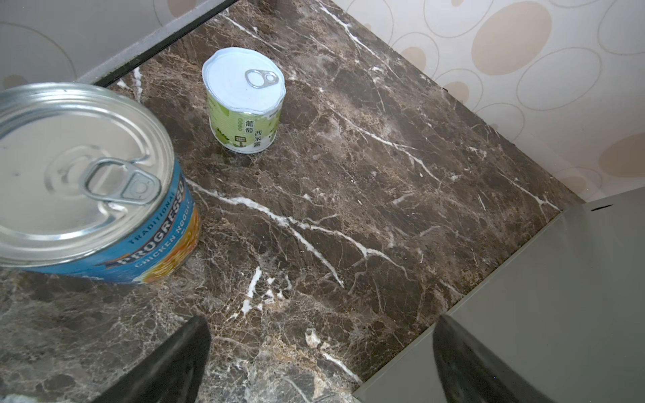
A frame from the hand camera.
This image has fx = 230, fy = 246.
1. left or right of the gripper, the blue Progresso can at pixel column 83, row 175?
left
2. sideways move needed to align with the green-labelled can at pixel column 244, row 101? In centimetres, please. A rough figure will do.
7 left
3. What advance is still needed to bring the fingertips level with the blue Progresso can at pixel column 83, row 175? In centimetres, please. A rough figure will do. Leave out the unit.
4
4. 24 centimeters forward along the gripper axis — would that still leave it short of the green-labelled can at pixel column 244, row 101?
nope
